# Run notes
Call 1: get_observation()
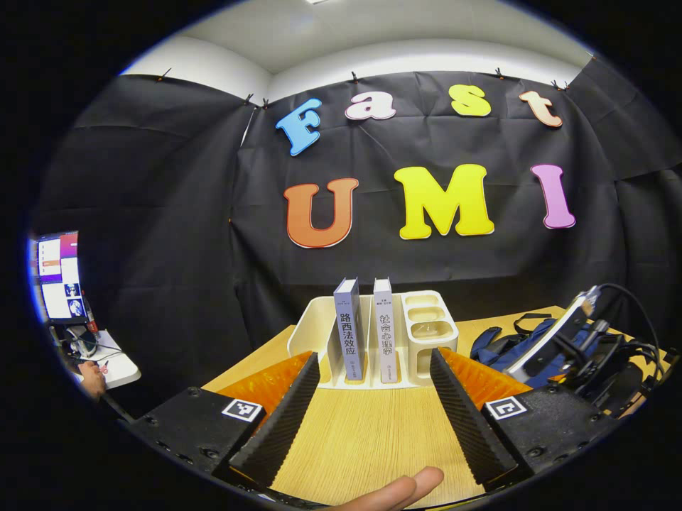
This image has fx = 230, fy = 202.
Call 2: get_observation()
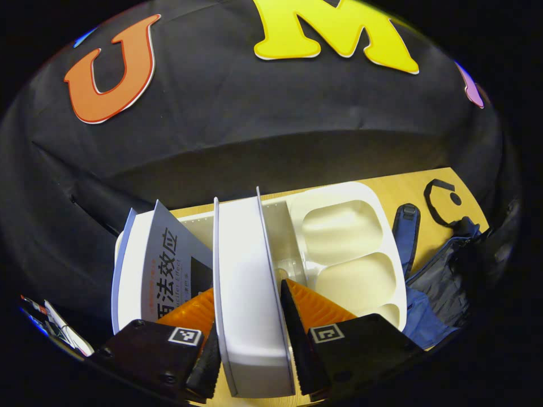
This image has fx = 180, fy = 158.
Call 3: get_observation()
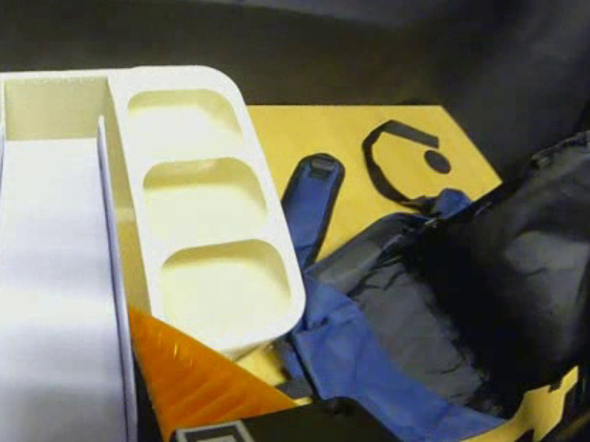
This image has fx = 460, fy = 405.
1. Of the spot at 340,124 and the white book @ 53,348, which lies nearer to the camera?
The white book @ 53,348
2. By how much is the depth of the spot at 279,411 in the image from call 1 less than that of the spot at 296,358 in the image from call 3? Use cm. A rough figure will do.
33 centimeters
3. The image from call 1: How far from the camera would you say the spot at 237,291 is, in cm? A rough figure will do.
Approximately 91 centimeters
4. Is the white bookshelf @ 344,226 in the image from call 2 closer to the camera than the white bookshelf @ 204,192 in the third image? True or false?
True
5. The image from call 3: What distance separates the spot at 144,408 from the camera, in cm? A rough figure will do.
Approximately 10 centimeters
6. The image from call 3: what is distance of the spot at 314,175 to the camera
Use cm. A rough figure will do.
Approximately 58 centimeters
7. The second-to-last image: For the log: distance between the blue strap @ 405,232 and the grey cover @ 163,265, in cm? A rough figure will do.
Approximately 43 centimeters
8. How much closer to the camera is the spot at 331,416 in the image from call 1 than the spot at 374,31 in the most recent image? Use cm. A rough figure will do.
31 centimeters
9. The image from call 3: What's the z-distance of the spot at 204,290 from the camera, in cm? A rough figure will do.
Approximately 28 centimeters
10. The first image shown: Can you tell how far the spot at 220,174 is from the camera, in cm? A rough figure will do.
Approximately 86 centimeters
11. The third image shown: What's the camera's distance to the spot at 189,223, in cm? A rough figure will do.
Approximately 28 centimeters
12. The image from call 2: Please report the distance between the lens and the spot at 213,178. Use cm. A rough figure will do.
Approximately 39 centimeters
